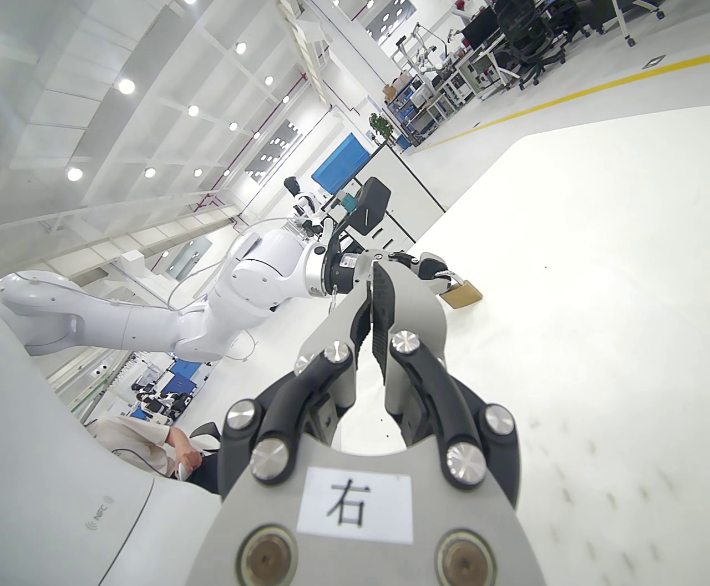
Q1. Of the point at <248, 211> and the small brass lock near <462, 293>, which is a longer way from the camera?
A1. The point at <248, 211>

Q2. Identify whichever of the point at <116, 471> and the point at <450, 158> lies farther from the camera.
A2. The point at <450, 158>

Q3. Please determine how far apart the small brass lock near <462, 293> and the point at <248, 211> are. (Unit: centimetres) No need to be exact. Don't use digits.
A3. Six hundred forty-two centimetres

